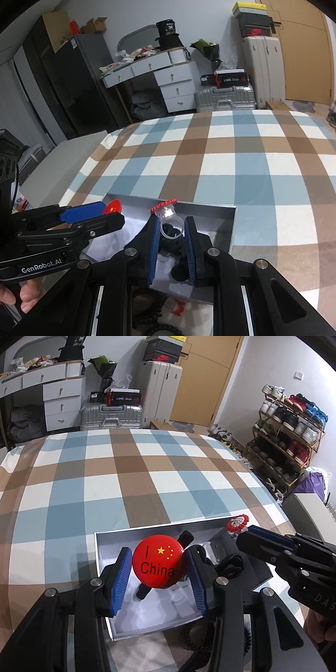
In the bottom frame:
**Question:** I'd like the distance from the camera to the checked cloth seen at column 133, row 481. Use mm.
**Answer:** Approx. 285mm.

**Question:** Distance of the round red badge seen at column 158, row 561 from the lens, in mm?
**Answer:** Approx. 112mm.

**Question:** Say which is nearer to the lens: pixel column 194, row 457 or pixel column 227, row 388.
**Answer:** Pixel column 194, row 457.

